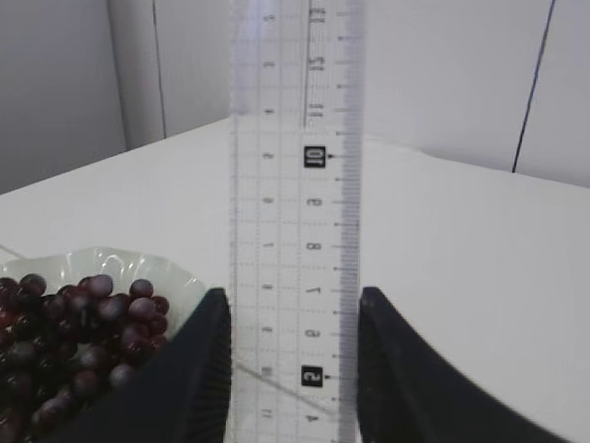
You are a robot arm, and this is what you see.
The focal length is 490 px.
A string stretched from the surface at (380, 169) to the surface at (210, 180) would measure 277 millimeters.
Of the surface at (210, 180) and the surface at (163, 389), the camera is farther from the surface at (210, 180).
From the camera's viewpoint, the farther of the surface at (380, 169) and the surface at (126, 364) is the surface at (380, 169).
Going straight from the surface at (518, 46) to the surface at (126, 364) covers 697 millimeters.
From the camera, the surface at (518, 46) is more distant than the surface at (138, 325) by 359 millimeters.
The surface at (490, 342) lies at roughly 432 millimeters from the camera.
